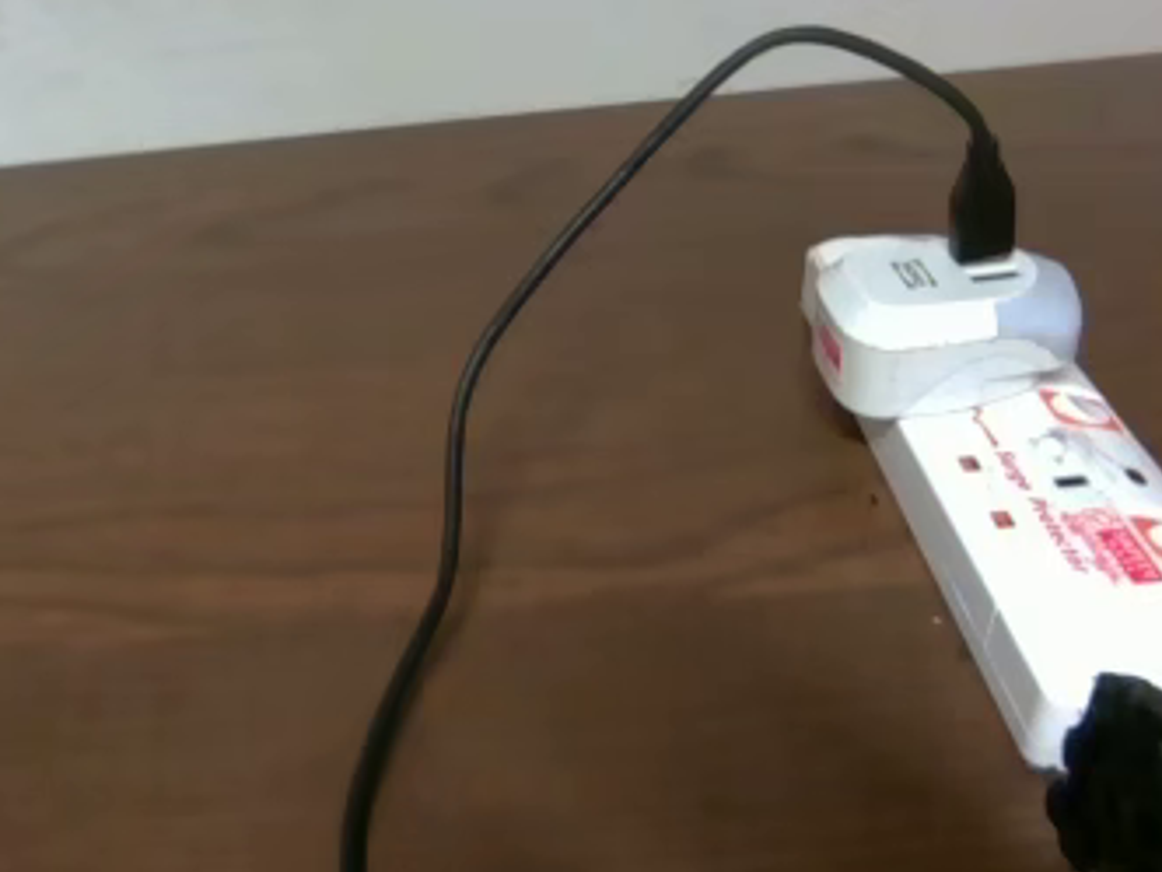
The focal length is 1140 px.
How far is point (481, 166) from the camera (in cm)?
55.4
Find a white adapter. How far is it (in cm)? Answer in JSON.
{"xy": [943, 337], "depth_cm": 31.2}
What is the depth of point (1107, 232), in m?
0.446
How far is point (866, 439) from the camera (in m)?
0.359
